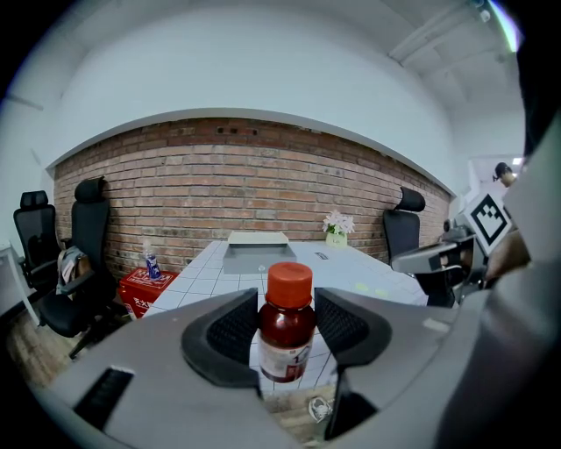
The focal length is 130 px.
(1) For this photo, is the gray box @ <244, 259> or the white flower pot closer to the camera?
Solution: The gray box, by the look of it.
